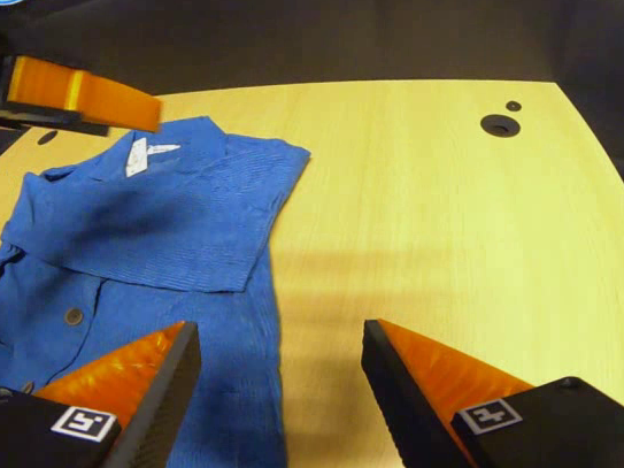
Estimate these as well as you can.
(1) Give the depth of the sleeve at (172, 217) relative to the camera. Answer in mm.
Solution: 379 mm
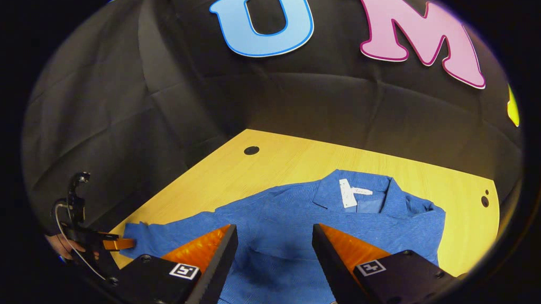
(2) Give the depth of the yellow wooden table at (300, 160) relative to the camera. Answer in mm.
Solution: 499 mm
